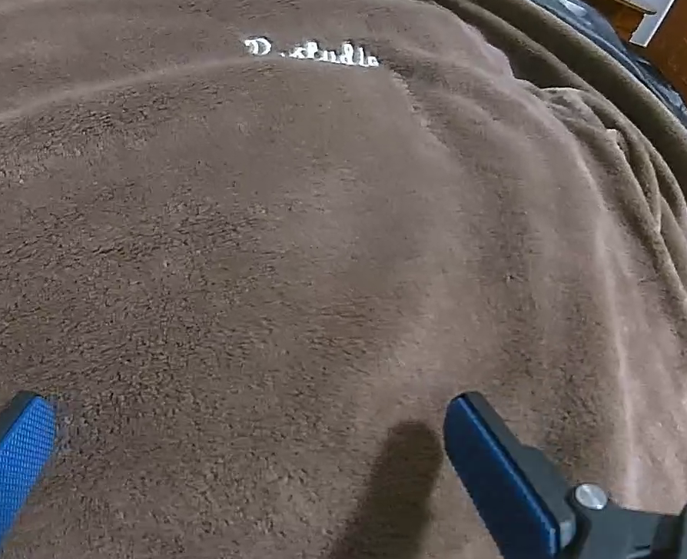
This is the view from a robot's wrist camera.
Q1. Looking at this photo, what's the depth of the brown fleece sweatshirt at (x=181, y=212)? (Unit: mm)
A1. 128 millimetres

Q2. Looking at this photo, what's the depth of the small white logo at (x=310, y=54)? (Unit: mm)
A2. 184 millimetres

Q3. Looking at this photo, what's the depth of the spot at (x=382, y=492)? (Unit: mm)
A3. 108 millimetres

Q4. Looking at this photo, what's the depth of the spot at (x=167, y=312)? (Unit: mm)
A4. 113 millimetres

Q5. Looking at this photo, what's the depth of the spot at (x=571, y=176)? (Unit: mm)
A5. 179 millimetres

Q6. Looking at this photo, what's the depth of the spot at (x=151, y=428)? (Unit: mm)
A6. 98 millimetres

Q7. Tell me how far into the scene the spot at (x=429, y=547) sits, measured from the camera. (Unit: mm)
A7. 104 millimetres

